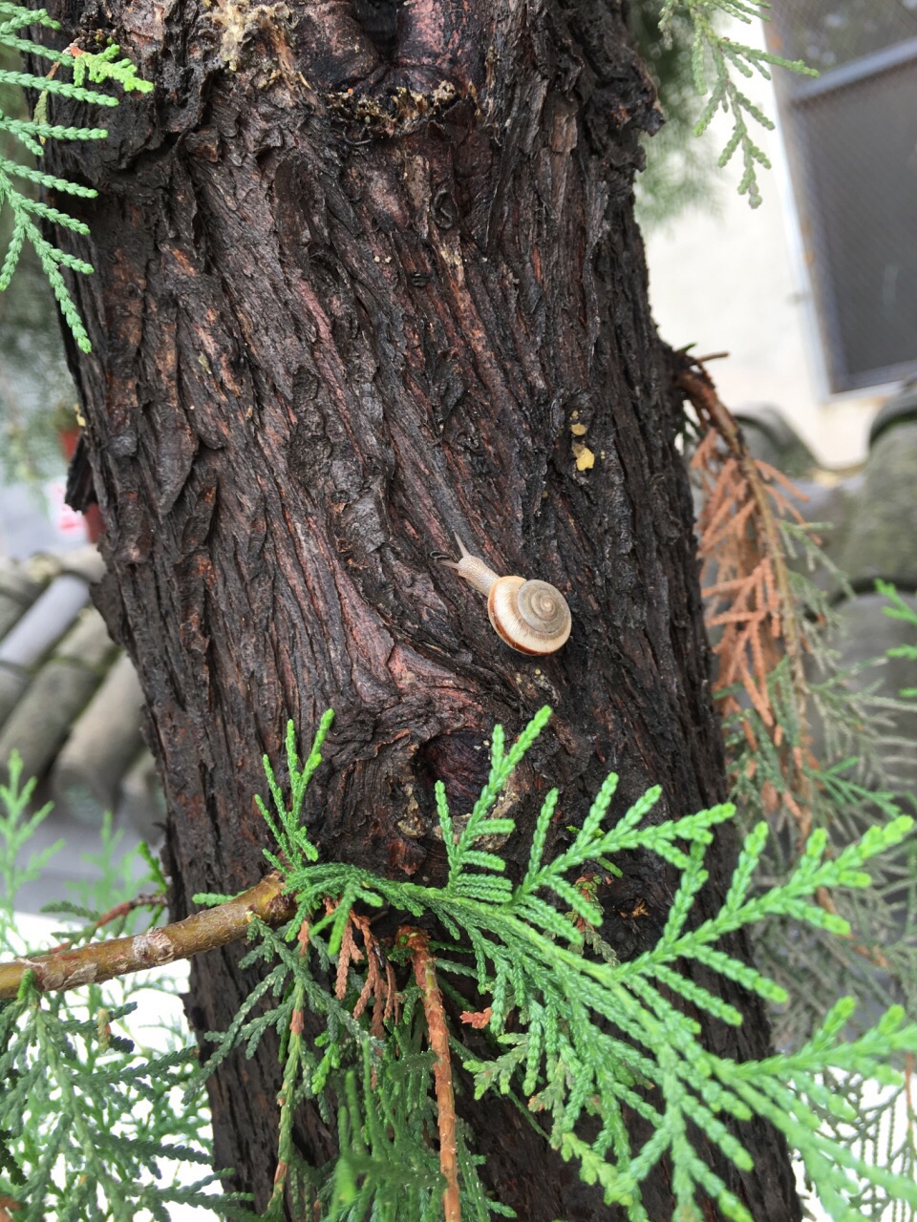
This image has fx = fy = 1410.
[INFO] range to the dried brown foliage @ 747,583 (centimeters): 28.6
